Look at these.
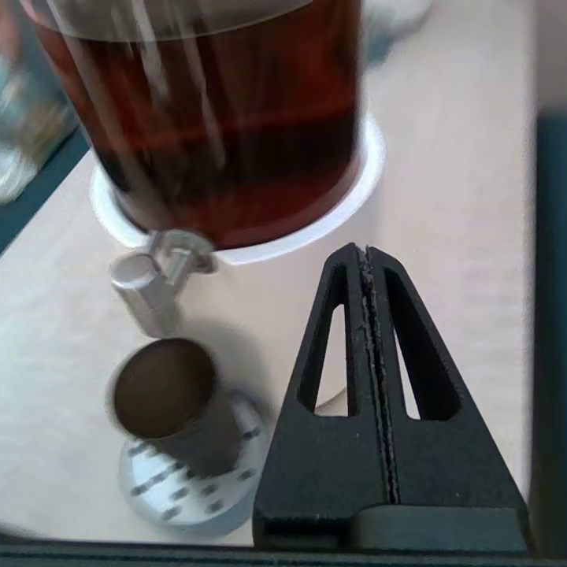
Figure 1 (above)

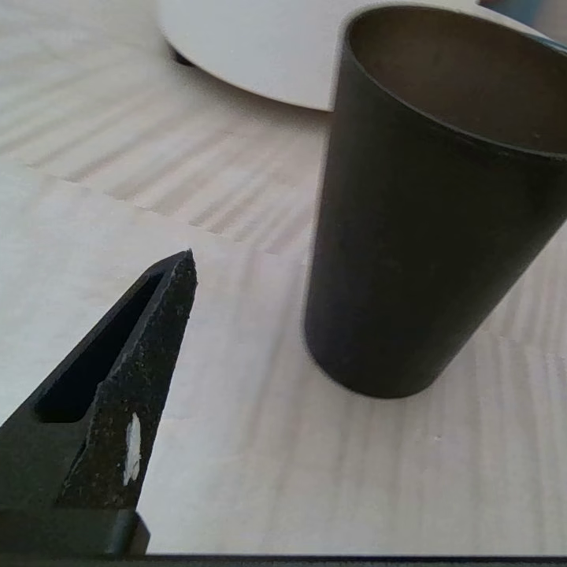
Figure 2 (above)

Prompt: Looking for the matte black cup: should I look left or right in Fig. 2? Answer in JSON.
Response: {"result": "right"}

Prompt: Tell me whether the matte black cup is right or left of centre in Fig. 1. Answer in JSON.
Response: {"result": "left"}

